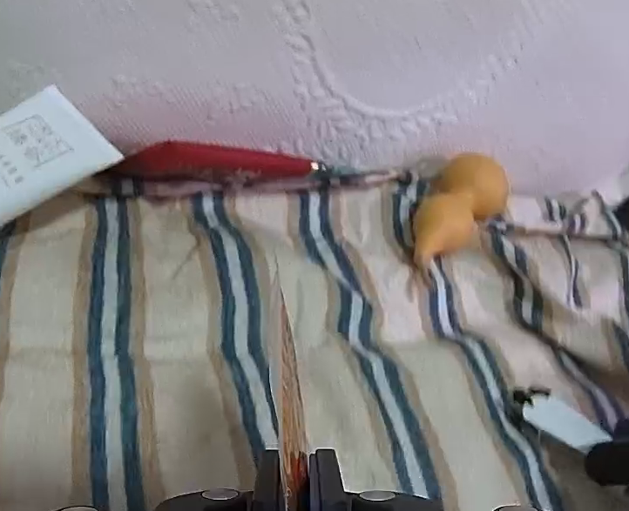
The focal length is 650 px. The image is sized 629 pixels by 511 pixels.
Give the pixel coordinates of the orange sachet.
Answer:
(289, 406)

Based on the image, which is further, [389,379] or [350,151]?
[350,151]

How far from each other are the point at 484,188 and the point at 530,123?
77 mm

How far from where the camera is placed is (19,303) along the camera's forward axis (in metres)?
0.263

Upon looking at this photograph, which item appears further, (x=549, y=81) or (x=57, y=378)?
(x=549, y=81)

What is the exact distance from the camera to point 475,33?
37.9 cm

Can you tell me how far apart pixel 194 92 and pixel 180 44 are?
1.11 inches

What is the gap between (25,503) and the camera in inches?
7.41

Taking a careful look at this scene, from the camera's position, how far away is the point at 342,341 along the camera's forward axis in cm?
30.2

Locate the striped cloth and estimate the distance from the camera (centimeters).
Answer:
[91, 379], 24.5 centimeters

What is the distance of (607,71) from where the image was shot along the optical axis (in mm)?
428

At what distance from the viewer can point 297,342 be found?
0.296 metres

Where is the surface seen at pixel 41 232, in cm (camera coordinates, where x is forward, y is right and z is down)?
(30.6, -13.6, -1.3)

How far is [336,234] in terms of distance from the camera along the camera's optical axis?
1.218 ft

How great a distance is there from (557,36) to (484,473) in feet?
0.970

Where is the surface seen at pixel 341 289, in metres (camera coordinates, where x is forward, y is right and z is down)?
(0.323, 0.013, 0.017)

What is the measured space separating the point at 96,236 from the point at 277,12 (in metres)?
0.153

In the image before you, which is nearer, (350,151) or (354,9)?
(354,9)

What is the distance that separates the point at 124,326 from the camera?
0.273 metres
